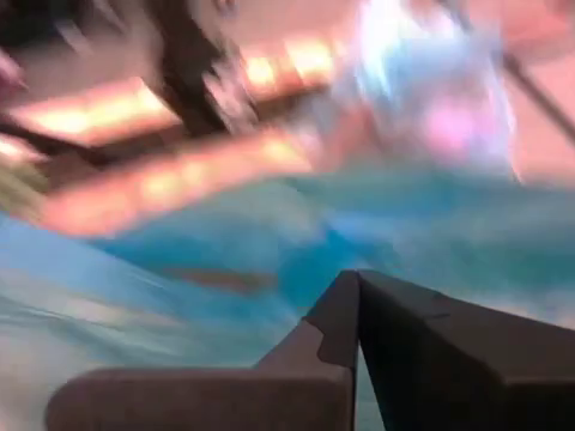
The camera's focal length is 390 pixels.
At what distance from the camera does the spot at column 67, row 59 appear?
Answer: about 218.8 centimetres
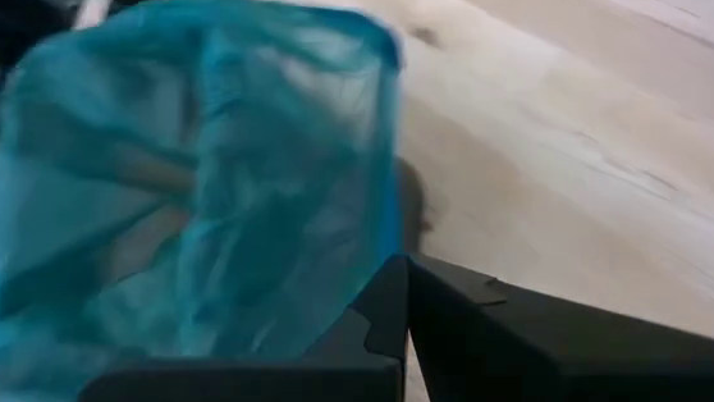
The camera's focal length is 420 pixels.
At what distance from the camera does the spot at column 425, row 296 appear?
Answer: about 7.9 centimetres
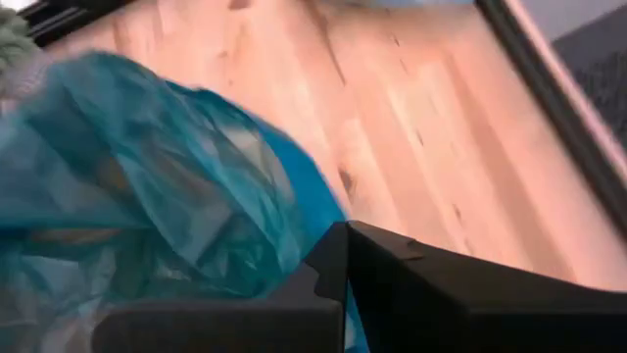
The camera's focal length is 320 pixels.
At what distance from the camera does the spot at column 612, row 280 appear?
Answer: about 29.7 centimetres
